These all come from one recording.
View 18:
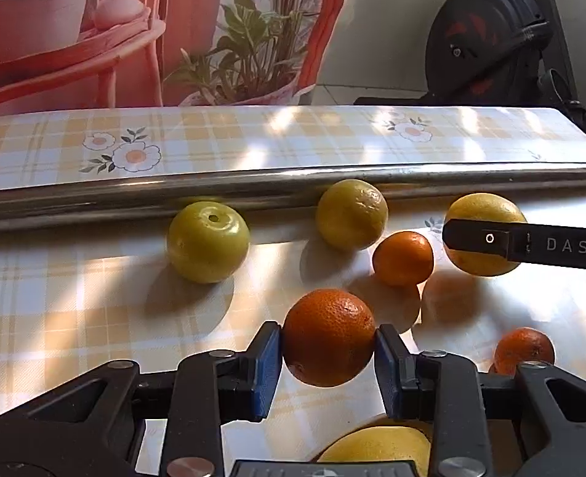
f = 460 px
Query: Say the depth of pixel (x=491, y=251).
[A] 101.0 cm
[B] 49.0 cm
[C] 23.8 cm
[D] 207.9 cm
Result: [C]
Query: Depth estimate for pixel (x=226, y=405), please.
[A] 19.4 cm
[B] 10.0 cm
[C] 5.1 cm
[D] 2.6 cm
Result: [B]
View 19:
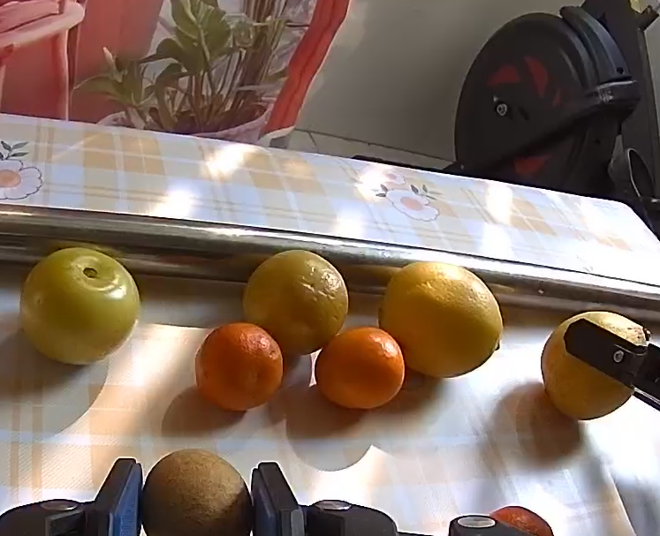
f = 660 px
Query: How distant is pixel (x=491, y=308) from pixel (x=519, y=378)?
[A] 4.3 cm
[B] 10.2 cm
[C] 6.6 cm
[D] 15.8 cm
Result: [C]
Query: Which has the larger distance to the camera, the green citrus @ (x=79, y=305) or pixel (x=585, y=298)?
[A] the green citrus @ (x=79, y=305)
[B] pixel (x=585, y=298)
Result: [B]
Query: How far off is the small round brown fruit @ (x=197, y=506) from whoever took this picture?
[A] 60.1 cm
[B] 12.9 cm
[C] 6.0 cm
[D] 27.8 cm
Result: [B]
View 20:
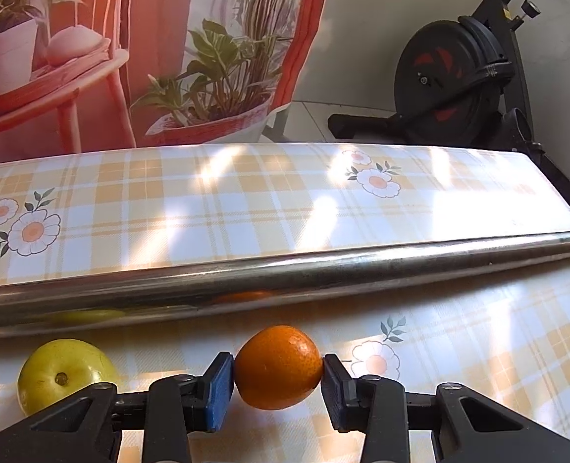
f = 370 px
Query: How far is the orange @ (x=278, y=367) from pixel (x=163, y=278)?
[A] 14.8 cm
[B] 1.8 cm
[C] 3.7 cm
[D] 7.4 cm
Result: [D]
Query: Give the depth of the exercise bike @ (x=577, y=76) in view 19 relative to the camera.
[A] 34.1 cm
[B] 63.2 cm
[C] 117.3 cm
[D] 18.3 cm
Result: [C]
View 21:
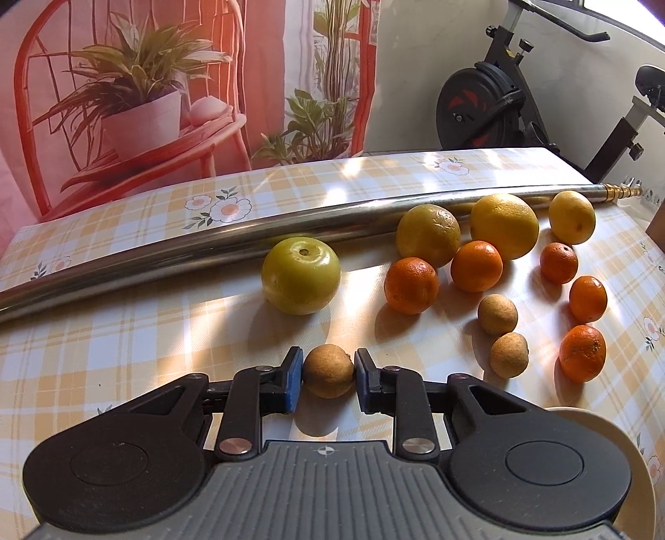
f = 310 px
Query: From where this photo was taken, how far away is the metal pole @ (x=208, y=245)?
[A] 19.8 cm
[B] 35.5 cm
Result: [A]
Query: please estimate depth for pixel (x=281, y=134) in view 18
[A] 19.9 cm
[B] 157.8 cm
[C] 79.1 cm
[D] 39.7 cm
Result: [D]
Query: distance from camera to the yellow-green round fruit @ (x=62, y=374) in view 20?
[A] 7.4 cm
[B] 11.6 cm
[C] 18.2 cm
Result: [B]
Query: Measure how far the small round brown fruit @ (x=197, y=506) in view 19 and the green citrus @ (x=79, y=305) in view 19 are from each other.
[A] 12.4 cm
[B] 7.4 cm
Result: [A]
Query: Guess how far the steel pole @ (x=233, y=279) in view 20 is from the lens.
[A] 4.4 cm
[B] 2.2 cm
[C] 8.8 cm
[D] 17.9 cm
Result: [D]
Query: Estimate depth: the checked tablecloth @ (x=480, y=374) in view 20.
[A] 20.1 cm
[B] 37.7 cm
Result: [A]
